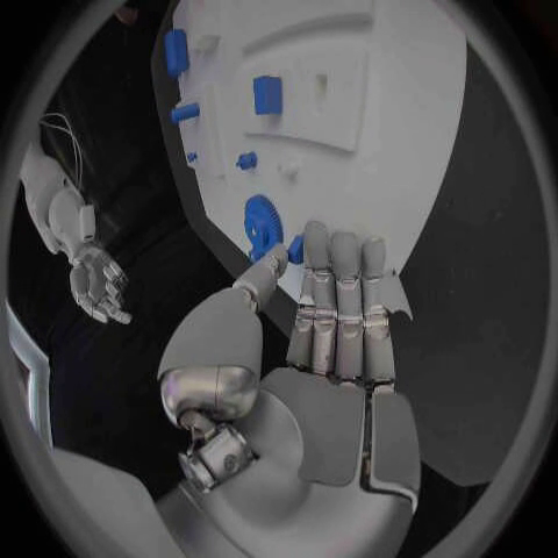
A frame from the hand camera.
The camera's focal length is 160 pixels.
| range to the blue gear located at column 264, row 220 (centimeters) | 15.9 |
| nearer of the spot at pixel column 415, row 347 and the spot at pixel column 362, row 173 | spot at pixel column 362, row 173 |
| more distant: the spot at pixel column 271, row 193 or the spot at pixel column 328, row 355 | spot at pixel column 271, row 193 |
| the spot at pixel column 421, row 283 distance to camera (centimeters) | 9.0 |
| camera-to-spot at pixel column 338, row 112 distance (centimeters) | 6.8 |
